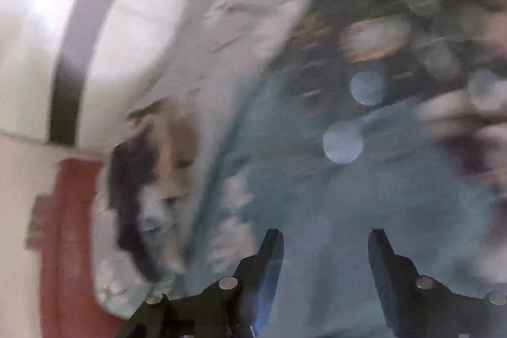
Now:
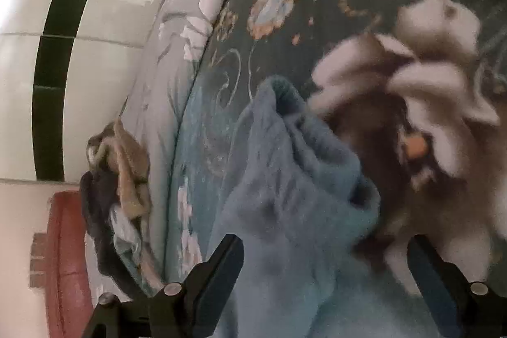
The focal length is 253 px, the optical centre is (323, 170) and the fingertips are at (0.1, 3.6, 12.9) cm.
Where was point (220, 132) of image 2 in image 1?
[300, 136]
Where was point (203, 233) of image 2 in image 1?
[262, 224]
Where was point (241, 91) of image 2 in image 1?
[329, 105]
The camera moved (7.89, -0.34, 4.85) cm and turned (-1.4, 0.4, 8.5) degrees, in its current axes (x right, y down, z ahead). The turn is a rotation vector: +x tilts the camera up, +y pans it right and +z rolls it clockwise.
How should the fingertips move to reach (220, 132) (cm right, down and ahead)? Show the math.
Same point in image 1: (300, 136)
Lens distortion: too large to triangulate
Depth ≈ 26.3 cm
Right of the camera ≈ -11.5 cm
Down from the camera ≈ -4.2 cm
Offset = (right, down, depth) - fingertips = (-11.5, -4.2, 26.3) - (0.1, 3.6, 12.9) = (-11.6, -7.8, 13.4) cm
Between the fingers? no
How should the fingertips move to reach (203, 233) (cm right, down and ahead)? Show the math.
Same point in image 1: (262, 224)
Lens distortion: too large to triangulate
Depth ≈ 30.2 cm
Right of the camera ≈ -16.0 cm
Down from the camera ≈ 8.4 cm
Offset = (right, down, depth) - fingertips = (-16.0, 8.4, 30.2) - (0.1, 3.6, 12.9) = (-16.1, 4.8, 17.3) cm
Between the fingers? no
